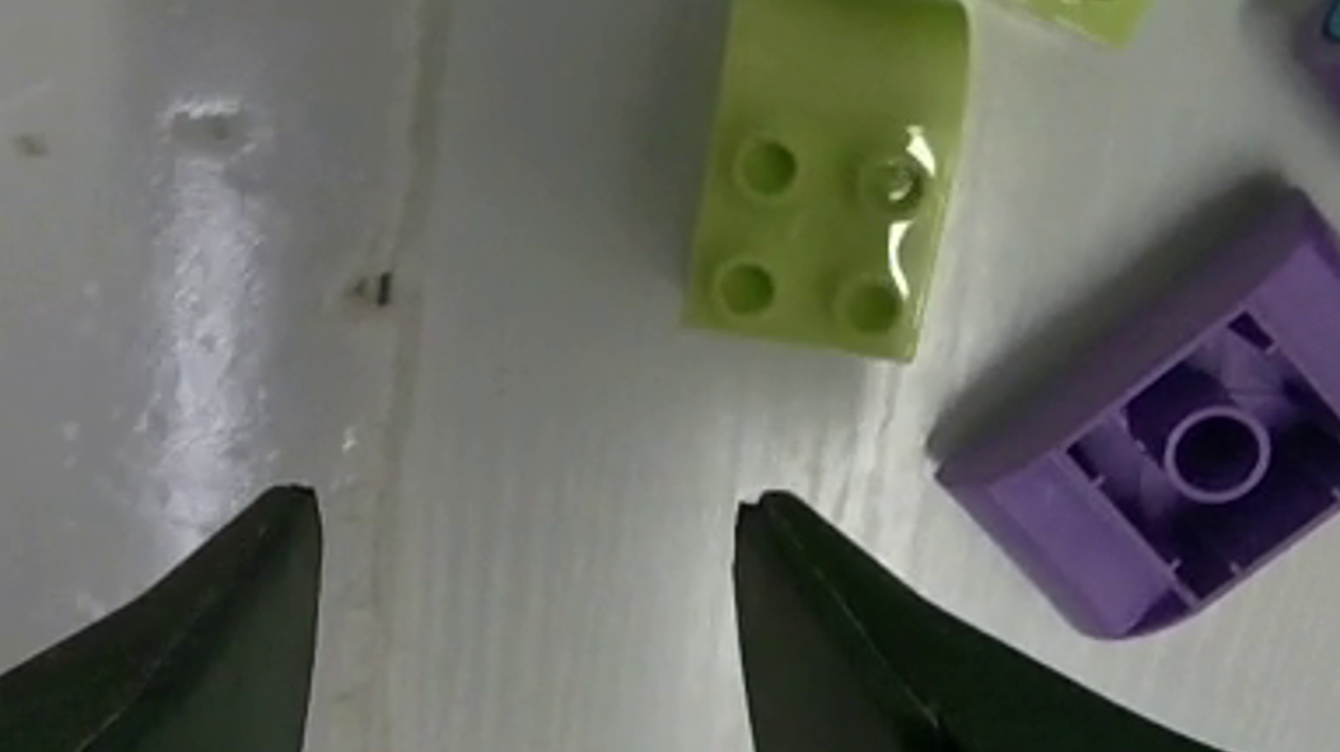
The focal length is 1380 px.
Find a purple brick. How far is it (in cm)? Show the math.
Location: (1275, 386)
Endpoints: (1123, 331), (1289, 542)
Size in the image = sqrt((1289 - 1123)^2 + (542 - 331)^2) = 268 px
Physical size: about 3.4 cm
Distance from the camera = focal length * physical size / size in the image = 1380 * 3.4 / 268 = 17.5 cm
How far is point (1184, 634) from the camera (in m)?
0.207
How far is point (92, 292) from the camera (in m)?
0.206
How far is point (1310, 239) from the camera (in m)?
0.174
